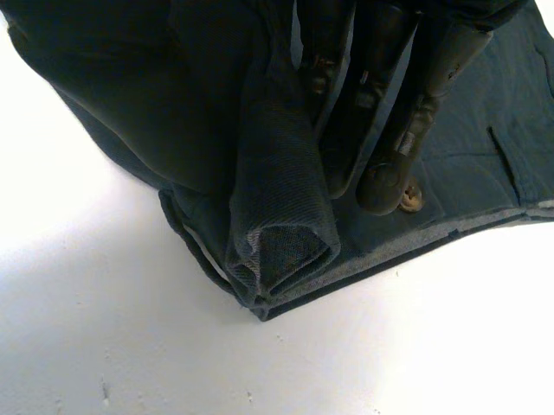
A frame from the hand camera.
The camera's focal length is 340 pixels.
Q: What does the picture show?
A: Black robotic fingers are over a dark blue fabric garment with a button, lying on a white surface.
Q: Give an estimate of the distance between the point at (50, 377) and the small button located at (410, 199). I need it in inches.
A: 6.3 inches
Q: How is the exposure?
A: Bright, washed-out background with dark foreground
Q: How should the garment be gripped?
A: Pinch a fold of the fabric firmly between the fingers, without snagging anything attached to it.
